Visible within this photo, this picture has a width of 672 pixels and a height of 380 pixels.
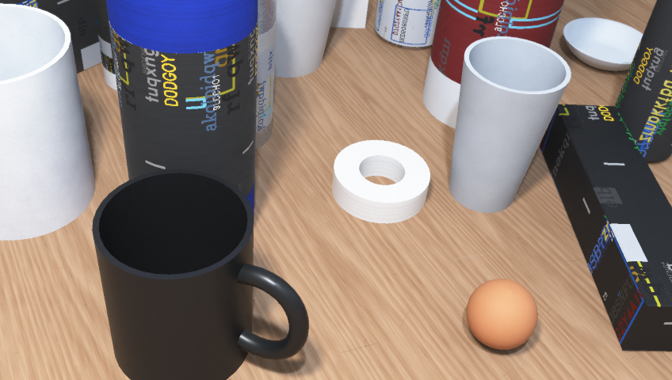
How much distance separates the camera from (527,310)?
0.411m

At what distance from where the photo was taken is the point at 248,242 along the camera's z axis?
0.356 meters

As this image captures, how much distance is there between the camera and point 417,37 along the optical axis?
26.09 inches

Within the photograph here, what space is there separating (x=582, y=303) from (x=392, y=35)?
30.7cm

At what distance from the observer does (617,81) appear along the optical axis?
0.666m

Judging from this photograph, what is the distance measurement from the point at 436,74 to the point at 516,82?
0.296 ft

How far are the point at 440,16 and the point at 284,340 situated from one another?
29.6 cm

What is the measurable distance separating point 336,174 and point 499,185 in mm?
109

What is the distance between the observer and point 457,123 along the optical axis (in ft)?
1.626

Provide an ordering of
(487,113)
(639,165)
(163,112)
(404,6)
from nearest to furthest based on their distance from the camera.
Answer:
(163,112), (487,113), (639,165), (404,6)

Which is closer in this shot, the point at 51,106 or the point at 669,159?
the point at 51,106

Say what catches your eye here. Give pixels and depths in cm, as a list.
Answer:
- bowl [602,43]: 70.7 cm
- mug [192,305]: 34.8 cm
- cup [502,118]: 45.9 cm
- ball [502,313]: 40.8 cm

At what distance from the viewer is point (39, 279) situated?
0.443m

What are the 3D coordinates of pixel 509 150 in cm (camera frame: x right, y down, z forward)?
(11.0, -2.5, 47.6)

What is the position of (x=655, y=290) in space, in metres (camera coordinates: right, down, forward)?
(0.179, 0.057, 0.420)

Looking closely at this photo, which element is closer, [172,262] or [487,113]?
[172,262]

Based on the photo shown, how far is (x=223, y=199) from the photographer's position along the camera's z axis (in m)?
0.391

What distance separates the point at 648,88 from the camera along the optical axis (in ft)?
1.769
